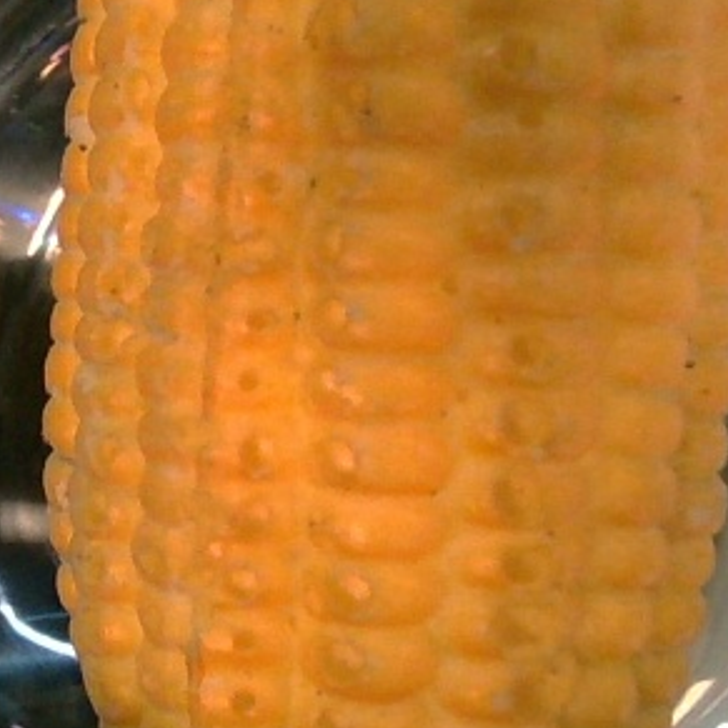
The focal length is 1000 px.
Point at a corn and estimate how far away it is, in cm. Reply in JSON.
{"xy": [399, 268], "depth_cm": 6.0}
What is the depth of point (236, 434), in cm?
6.2
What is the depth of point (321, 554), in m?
0.061
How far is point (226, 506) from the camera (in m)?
0.063
